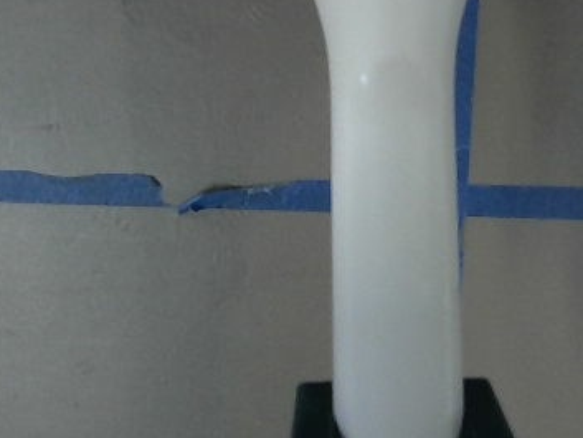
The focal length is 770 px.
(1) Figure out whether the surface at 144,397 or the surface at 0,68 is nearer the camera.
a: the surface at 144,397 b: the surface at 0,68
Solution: b
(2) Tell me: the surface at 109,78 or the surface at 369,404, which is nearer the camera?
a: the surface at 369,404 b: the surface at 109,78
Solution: a
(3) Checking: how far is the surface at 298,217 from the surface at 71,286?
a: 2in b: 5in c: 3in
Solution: c
